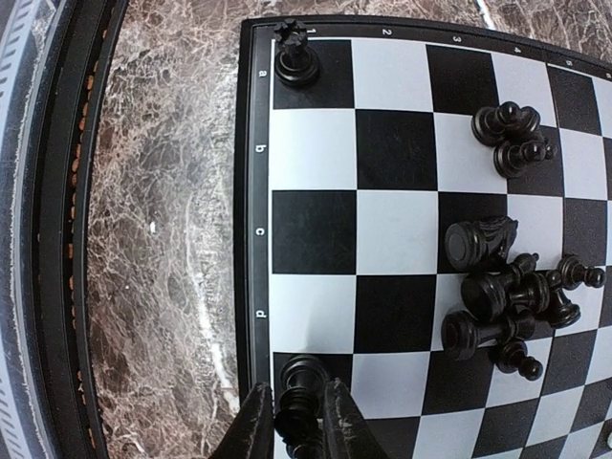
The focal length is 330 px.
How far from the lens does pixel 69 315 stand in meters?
0.154

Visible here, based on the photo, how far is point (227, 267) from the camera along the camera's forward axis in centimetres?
14.1

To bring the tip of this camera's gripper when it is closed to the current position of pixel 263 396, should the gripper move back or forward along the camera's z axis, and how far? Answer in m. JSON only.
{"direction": "back", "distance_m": 0.017}

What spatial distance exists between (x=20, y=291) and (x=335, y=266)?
0.191 metres

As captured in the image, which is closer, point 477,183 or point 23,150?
point 477,183

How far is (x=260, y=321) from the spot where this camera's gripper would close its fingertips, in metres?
0.037

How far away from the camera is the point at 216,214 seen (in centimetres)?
14.1

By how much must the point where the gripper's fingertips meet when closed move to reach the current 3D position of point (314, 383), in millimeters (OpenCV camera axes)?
(6, 4, 17)

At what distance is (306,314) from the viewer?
122 mm

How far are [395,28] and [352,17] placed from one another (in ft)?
0.061

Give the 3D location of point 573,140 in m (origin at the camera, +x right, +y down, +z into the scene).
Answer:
(0.127, -0.041, 0.109)

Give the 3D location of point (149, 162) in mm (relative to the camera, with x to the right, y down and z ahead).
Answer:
(-70, -32, 143)

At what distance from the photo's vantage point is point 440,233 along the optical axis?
0.116m

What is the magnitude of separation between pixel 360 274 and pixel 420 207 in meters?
0.034

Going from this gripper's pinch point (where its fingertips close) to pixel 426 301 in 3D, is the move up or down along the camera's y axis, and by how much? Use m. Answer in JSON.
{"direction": "up", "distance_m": 0.024}

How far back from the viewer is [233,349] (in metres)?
0.142

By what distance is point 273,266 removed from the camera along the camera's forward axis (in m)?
0.122

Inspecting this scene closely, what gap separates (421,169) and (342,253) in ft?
0.143

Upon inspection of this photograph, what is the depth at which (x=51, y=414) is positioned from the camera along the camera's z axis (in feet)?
0.510

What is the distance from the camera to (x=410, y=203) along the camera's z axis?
0.117m

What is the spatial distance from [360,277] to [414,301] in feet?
0.077

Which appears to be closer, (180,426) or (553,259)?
(553,259)

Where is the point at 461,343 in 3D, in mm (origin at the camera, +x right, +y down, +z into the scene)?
(58, 40, 101)

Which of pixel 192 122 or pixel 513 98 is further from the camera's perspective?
pixel 192 122

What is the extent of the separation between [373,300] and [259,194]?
5.9cm
